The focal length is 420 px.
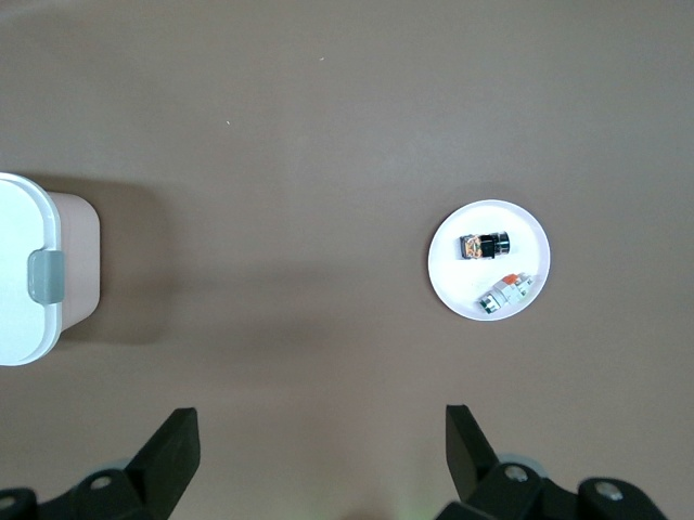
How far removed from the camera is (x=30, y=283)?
49.5cm

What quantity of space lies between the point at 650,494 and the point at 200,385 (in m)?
0.772

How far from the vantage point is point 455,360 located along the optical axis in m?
0.670

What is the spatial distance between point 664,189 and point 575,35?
0.874ft

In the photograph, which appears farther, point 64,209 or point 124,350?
point 124,350

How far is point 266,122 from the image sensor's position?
0.623 metres

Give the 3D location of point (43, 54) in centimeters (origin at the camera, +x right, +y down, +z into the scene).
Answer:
(-44.9, -30.5, 61.2)

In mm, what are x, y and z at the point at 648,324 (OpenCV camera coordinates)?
(475, 100, 660)

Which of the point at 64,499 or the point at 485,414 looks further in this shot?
the point at 485,414

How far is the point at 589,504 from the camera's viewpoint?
92mm

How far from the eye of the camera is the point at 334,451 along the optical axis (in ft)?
2.274

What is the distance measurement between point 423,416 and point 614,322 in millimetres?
339

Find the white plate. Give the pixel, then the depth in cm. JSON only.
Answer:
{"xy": [457, 283], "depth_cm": 64.8}

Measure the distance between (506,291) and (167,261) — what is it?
0.523 m

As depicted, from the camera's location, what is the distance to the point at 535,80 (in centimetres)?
61.1

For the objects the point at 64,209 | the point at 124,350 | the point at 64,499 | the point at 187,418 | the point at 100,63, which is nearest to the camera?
the point at 64,499

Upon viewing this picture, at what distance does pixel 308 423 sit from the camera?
0.686 m

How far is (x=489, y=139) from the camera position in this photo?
0.623 m
